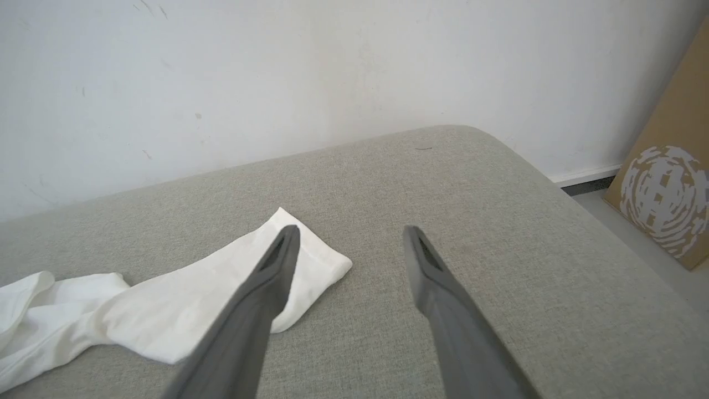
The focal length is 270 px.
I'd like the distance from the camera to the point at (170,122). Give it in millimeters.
approx. 466 millimeters

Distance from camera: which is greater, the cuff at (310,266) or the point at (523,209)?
the point at (523,209)

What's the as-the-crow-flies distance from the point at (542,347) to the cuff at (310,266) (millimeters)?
approx. 166 millimeters

